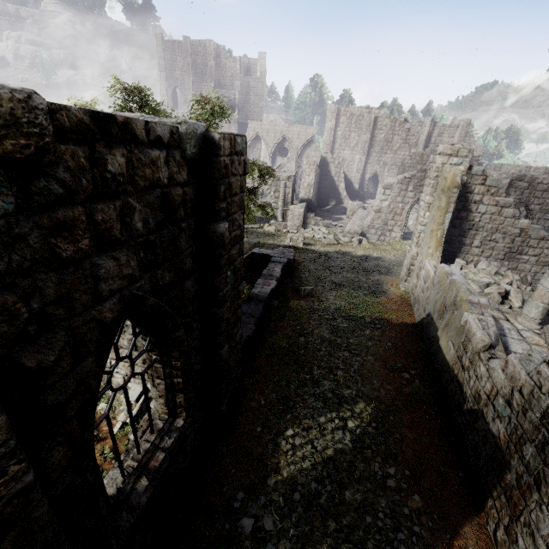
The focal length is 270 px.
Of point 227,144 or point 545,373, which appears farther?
point 545,373

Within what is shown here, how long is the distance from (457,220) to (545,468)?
11.7 meters

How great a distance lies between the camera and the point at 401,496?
5738 mm

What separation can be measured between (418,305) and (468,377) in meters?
6.01

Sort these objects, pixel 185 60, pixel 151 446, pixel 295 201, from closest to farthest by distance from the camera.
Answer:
pixel 151 446 → pixel 295 201 → pixel 185 60

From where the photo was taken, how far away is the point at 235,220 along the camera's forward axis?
5.23 m

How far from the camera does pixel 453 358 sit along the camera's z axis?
7918 millimetres

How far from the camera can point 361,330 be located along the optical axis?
1130 cm

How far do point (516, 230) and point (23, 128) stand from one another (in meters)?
17.3

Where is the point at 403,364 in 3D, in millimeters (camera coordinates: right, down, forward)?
(4494, 3120, 9555)

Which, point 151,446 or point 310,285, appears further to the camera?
point 310,285

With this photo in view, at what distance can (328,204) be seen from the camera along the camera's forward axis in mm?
33344

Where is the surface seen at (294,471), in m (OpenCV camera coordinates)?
(0.44, 4.32, 6.03)

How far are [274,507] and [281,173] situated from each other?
22.7 m

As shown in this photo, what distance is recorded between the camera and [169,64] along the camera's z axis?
5216 centimetres

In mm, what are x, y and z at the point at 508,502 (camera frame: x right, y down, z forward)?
(4211, 4103, 4945)

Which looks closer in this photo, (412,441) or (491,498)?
(491,498)

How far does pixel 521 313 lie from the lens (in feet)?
31.6

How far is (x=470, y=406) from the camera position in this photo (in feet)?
21.8

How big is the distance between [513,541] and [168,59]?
6954 cm

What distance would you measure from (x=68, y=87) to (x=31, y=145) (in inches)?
4284

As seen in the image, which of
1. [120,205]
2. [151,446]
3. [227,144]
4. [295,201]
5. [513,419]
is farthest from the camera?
[295,201]

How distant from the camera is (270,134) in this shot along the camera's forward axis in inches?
1587
